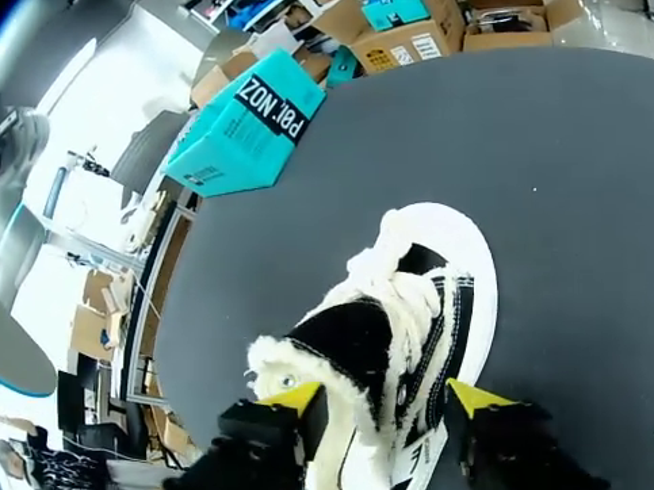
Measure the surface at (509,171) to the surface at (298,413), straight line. Roughly 9.7 in.
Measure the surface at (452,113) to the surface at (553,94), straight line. Roughly 4.9 in.
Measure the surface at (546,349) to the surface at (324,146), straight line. Roughly 15.3 in.
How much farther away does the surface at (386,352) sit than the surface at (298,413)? 1.6 in, approximately.
